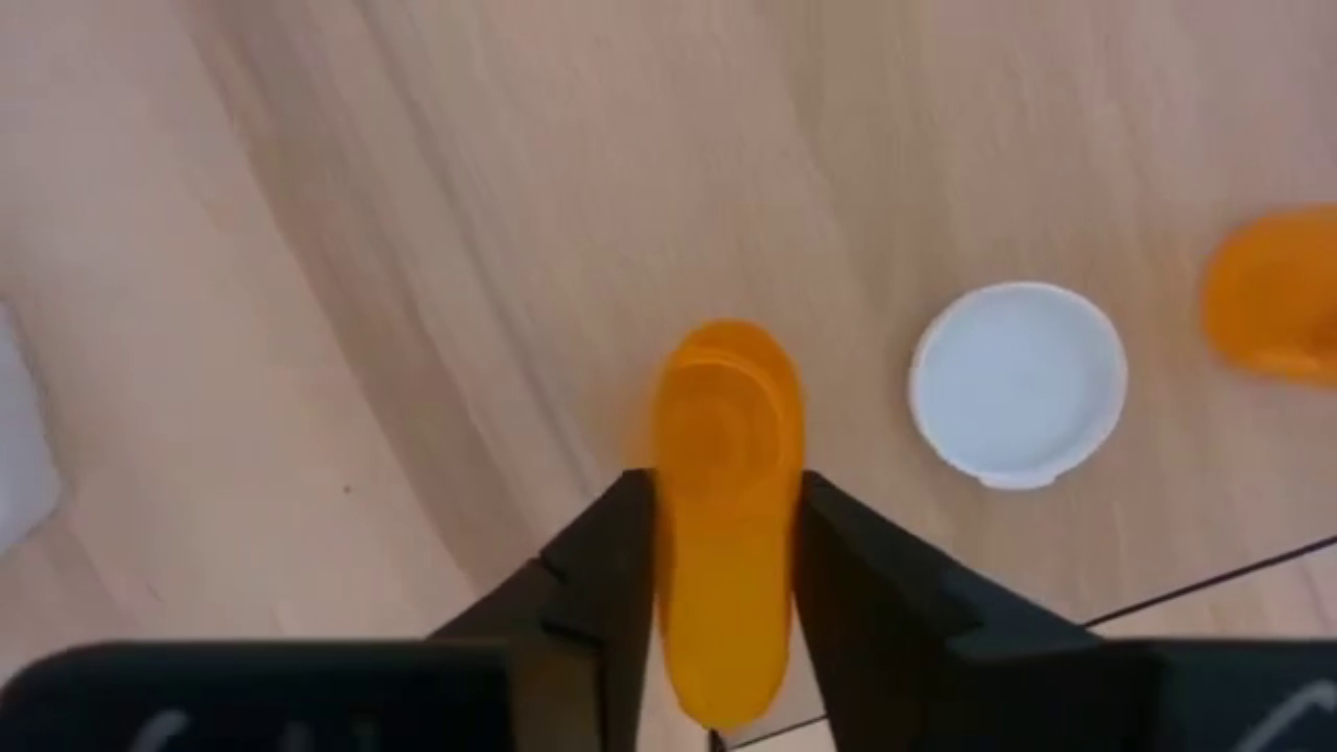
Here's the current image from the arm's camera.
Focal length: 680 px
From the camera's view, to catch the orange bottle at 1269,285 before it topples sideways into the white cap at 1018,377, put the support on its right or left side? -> Left
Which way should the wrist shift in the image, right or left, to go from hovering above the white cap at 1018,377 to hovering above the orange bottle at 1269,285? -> Right
